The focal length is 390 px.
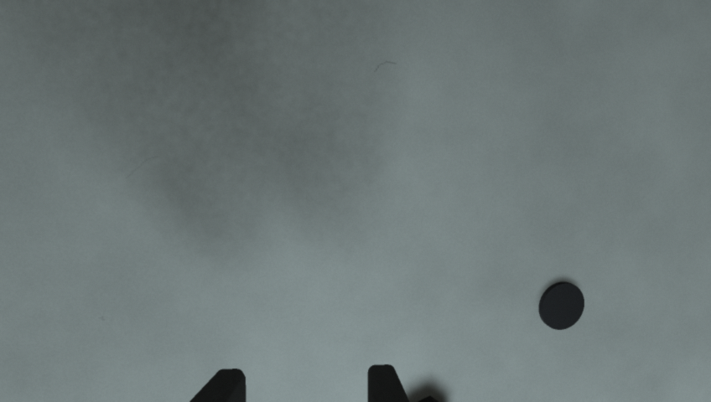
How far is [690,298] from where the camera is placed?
18.1 centimetres

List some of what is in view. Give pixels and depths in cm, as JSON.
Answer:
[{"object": "coin", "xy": [561, 306], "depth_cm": 16.6}]

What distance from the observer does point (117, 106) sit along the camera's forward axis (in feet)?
0.418

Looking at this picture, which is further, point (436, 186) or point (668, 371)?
point (668, 371)

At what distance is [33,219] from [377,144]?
0.119 meters

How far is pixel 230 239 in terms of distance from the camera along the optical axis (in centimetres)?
13.9

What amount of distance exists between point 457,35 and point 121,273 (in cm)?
14.9

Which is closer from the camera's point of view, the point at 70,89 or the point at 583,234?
the point at 70,89

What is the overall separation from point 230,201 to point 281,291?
3.8 cm

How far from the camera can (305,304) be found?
0.147 meters

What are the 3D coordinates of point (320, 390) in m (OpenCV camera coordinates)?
(-0.014, 0.075, 0.152)

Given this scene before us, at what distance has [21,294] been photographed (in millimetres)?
129

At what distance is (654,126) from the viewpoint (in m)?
0.166

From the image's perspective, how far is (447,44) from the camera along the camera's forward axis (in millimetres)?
145

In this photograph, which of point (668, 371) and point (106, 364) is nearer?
point (106, 364)

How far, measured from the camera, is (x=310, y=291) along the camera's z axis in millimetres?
147

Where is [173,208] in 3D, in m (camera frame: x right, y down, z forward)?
(-0.063, 0.002, 0.134)

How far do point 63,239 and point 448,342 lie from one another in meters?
0.147
